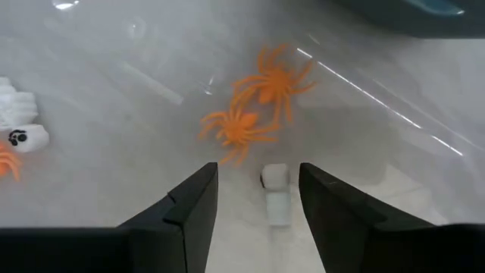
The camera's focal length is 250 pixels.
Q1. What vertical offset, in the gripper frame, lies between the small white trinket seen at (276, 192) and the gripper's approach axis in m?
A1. 0.01 meters down.

